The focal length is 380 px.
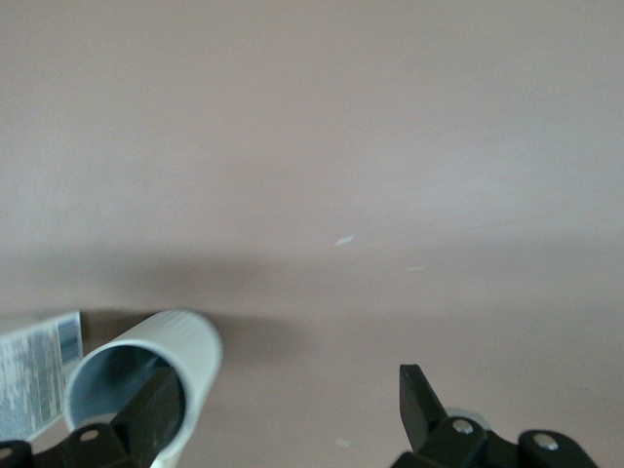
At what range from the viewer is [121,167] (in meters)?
0.321

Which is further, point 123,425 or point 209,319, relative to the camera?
point 209,319

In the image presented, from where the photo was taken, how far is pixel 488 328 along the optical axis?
335 millimetres

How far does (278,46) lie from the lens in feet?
1.052

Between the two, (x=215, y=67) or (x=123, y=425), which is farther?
(x=215, y=67)

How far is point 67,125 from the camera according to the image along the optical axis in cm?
31.9

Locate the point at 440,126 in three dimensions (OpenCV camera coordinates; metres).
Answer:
(0.109, -0.095, 0.327)

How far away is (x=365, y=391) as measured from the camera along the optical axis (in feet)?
1.099

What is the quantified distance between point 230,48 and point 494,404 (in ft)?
1.283

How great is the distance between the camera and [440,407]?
11.6 centimetres

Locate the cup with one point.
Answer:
(146,351)

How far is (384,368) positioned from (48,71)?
386 millimetres

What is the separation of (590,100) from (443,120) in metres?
0.132

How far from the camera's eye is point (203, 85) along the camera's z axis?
320 mm

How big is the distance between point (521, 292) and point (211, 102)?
0.318 metres

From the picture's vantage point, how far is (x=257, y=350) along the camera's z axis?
332 millimetres

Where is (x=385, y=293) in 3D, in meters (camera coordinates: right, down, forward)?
(0.062, 0.051, 0.332)

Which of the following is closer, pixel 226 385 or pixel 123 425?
pixel 123 425
